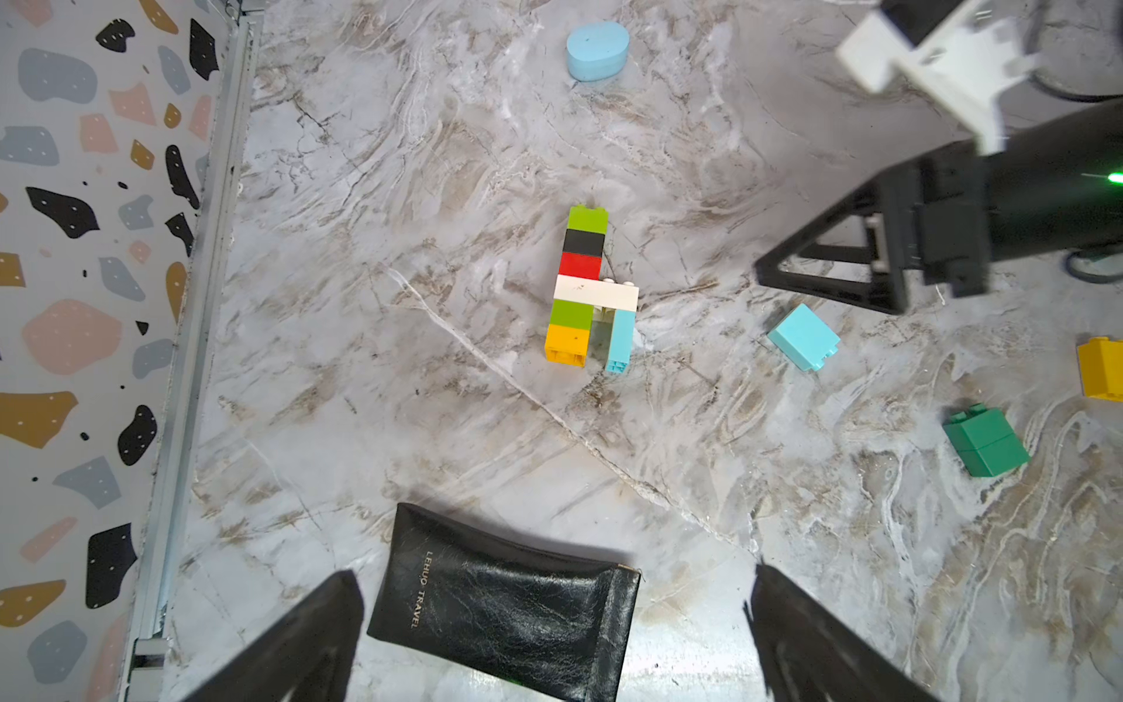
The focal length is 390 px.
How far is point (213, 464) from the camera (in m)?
0.317
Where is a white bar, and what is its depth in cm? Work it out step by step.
Position in the image: (595, 293)
Edges: (555, 287), (638, 299)
Apparent size = sqrt((638 - 555)^2 + (299 - 287)^2) = 84 px
Physical size ≈ 6.5 cm
Distance = focal length * physical size / apparent size = 390 * 6.5 / 84 = 30.2 cm
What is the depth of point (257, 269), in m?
0.357
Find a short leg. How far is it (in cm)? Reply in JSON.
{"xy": [620, 340], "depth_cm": 30.0}
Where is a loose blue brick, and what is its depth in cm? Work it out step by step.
Position in the image: (803, 336)
Edges: (788, 357), (823, 321)
Apparent size = sqrt((823 - 788)^2 + (357 - 321)^2) = 50 px
Physical size ≈ 3.8 cm
Distance = focal length * physical size / apparent size = 390 * 3.8 / 50 = 29.6 cm
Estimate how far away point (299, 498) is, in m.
0.309
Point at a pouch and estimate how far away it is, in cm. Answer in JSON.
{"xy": [503, 613], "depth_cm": 26.8}
